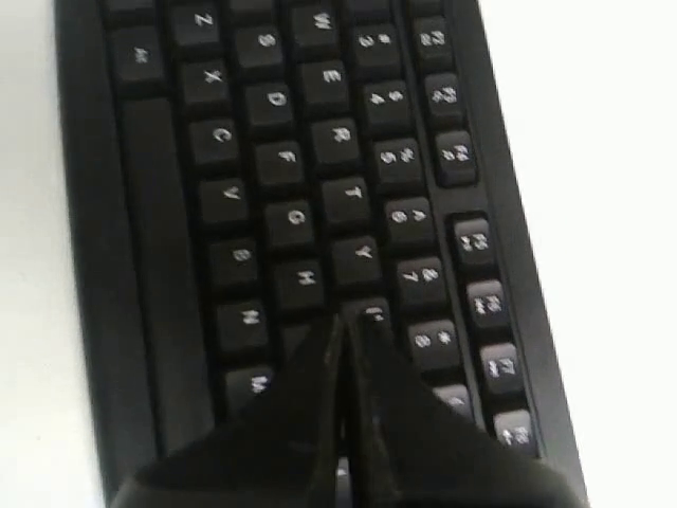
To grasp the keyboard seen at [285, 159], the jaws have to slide left.
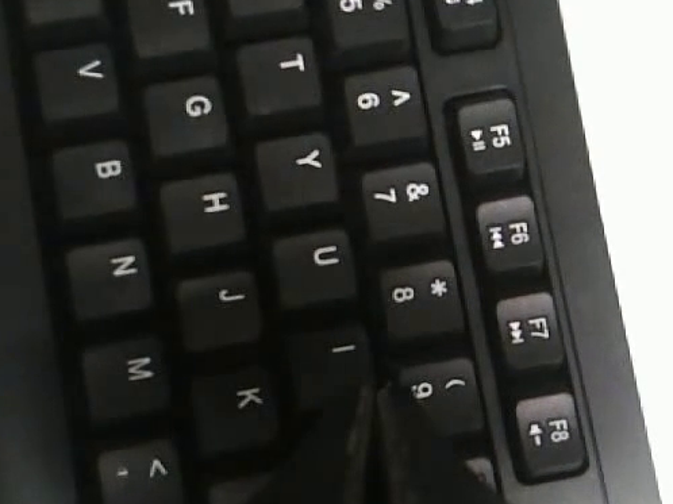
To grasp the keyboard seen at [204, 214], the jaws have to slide left.
